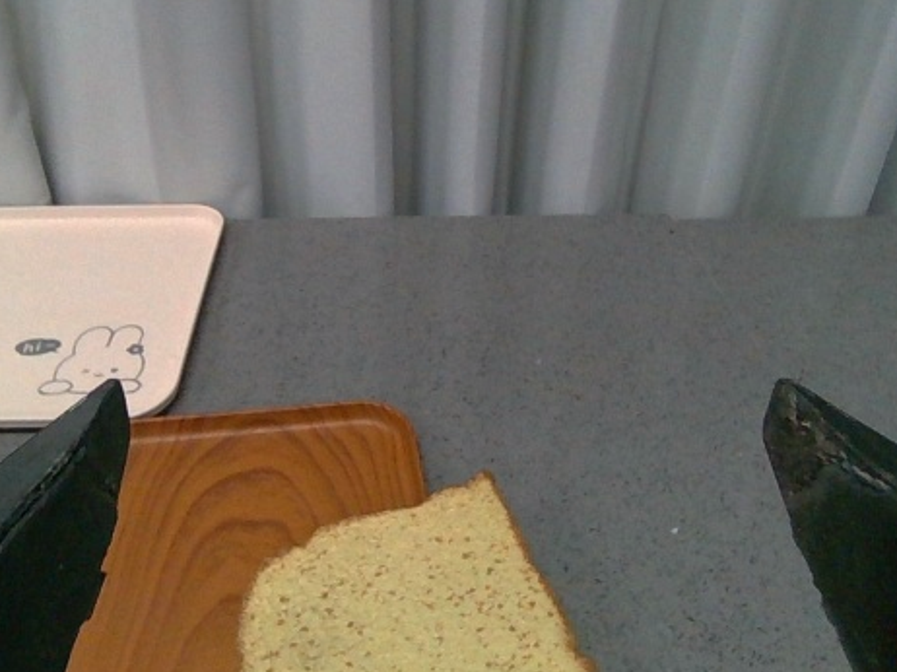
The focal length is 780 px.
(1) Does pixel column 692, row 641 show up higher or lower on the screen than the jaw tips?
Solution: lower
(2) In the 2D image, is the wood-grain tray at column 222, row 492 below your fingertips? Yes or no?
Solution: yes
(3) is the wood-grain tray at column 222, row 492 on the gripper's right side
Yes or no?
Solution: no
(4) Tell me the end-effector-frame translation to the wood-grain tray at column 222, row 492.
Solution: left 0.092 m, down 0.285 m, forward 0.230 m
